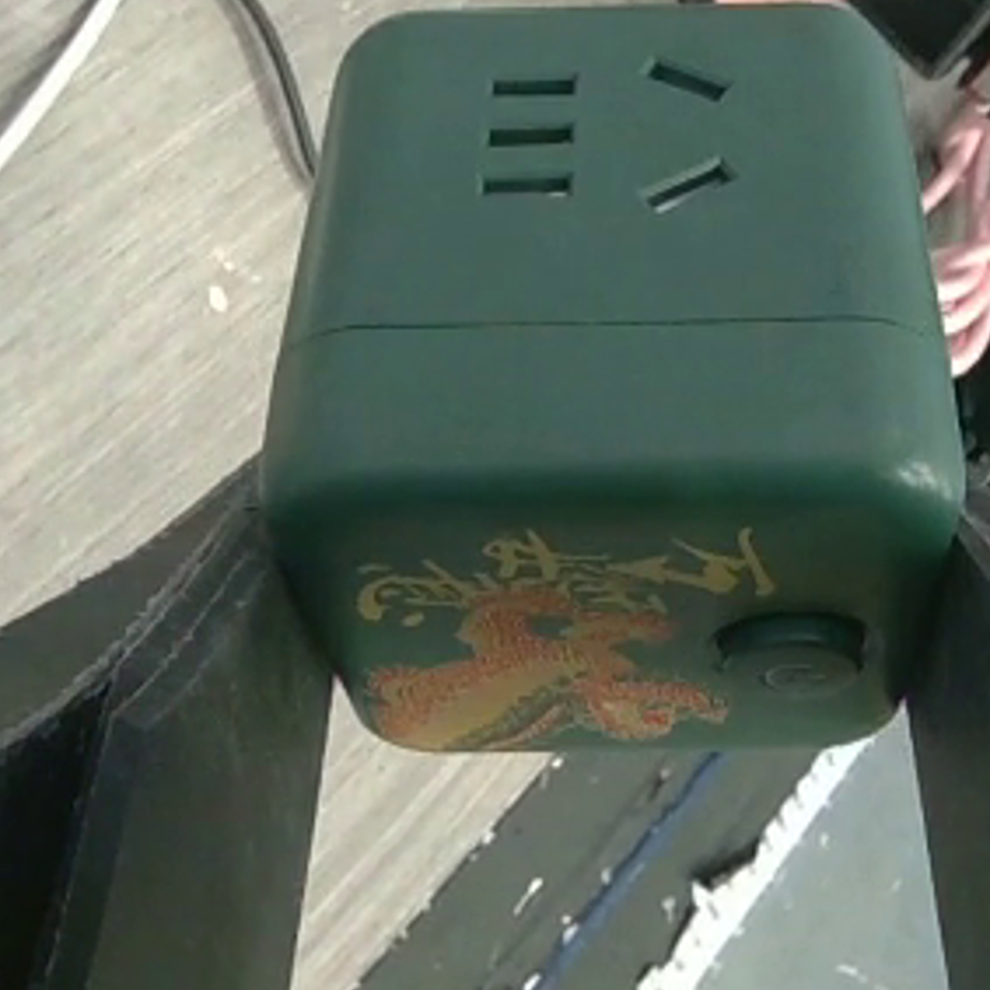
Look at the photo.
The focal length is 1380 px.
- How far should the jaws open to grab the dark green cube adapter seen at 617,446? Use a full sentence.
- To grasp the dark green cube adapter seen at 617,446, the gripper must open about 5.3 centimeters.
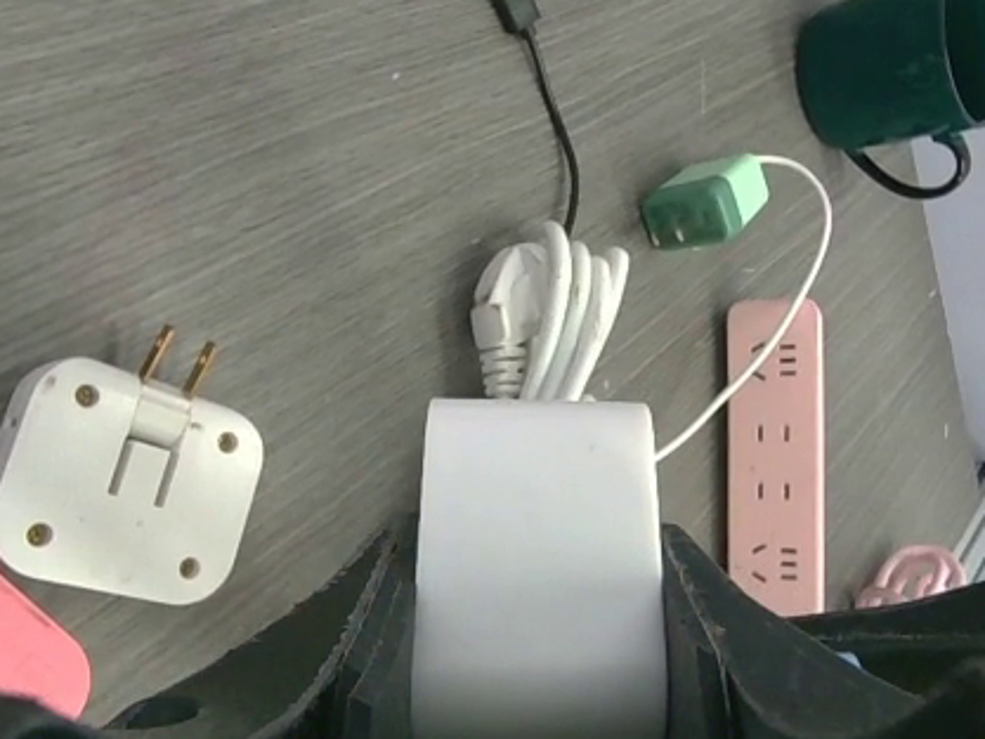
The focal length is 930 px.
- How far should the jaws open to grab the white adapter seen at 116,489? Use a full sentence.
- To grasp the white adapter seen at 116,489, the gripper must open about 6.5 centimeters.
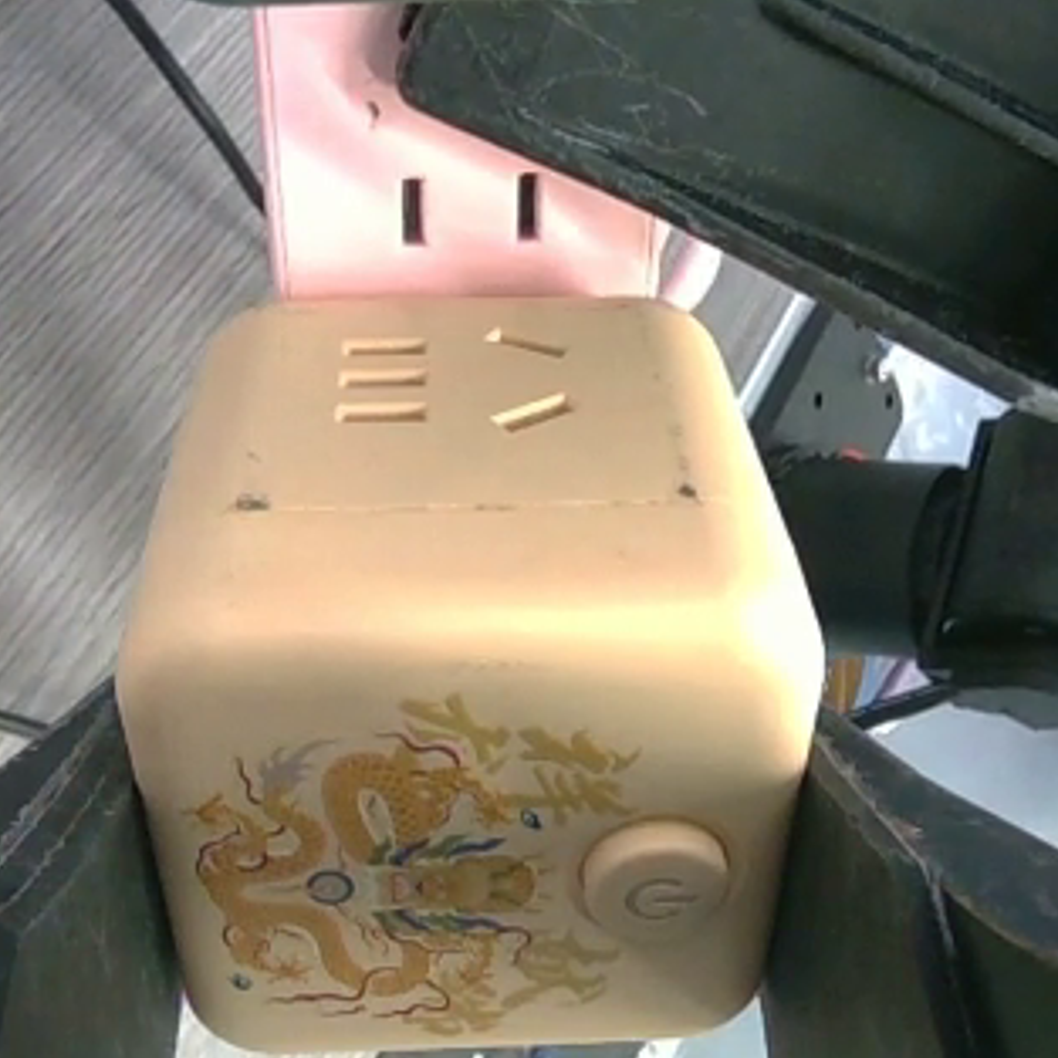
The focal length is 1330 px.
- How far should the jaws open to grab the beige plastic cube socket seen at 471,650? Use a full sentence.
- To grasp the beige plastic cube socket seen at 471,650, the gripper must open about 5.5 centimeters.
